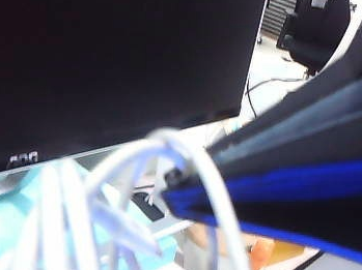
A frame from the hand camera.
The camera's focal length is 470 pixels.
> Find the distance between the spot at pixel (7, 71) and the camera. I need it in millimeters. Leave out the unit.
328
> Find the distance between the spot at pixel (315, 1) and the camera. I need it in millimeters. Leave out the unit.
3606
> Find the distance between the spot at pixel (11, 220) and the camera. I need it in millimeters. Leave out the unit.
435
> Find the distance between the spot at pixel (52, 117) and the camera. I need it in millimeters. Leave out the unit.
367
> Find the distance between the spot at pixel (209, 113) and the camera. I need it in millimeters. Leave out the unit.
504
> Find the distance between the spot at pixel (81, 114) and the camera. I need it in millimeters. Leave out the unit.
385
